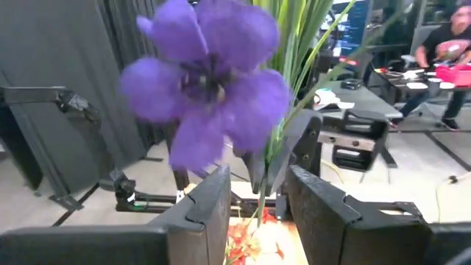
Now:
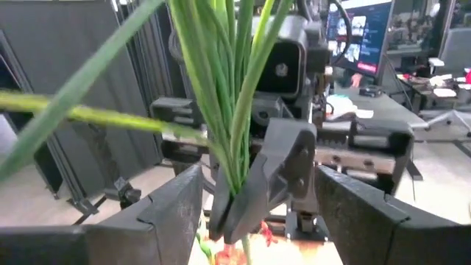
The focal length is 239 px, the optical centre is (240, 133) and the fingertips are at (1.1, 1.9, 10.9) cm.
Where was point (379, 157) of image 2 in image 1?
[363, 139]
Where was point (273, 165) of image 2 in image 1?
[292, 144]
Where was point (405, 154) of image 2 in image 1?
[382, 138]
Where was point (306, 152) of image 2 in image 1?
[314, 133]
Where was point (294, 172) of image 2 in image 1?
[302, 150]
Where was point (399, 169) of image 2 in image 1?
[376, 149]
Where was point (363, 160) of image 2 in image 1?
[351, 141]
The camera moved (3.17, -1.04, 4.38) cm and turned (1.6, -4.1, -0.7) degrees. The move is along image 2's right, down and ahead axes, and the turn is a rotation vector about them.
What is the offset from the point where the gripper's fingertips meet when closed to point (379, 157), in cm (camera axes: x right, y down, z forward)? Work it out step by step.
In image 1: (363, 139)
Lens distortion: small
Corrected for the turn = (363, 139) rotated by (-1.6, 4.1, 0.7) degrees = (386, 148)
Disparity in y = 148 - 157 = -9 px, too small to triangulate
Estimated depth ~ 15.7 cm
Right of the camera = (x - centre x) * depth / focal length = (379 - 240) * 15.7 / 239 = 9.1 cm
Down from the camera = (y - centre y) * depth / focal length = (157 - 133) * 15.7 / 239 = 1.6 cm
Offset = (right, down, depth) - fingertips = (9.1, 1.6, 15.7) - (1.1, 1.9, 10.9) = (8.0, -0.3, 4.8) cm
Is that point where the fingertips would close? no
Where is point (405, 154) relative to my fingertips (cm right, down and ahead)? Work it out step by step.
In image 1: (382, 138)
Lens distortion: too large to triangulate
Estimated depth ~ 14.9 cm
Right of the camera = (x - centre x) * depth / focal length = (405 - 240) * 14.9 / 239 = 10.3 cm
Down from the camera = (y - centre y) * depth / focal length = (154 - 133) * 14.9 / 239 = 1.3 cm
Offset = (right, down, depth) - fingertips = (10.3, 1.3, 14.9) - (1.1, 1.9, 10.9) = (9.2, -0.6, 4.0) cm
Is that point where the fingertips would close? no
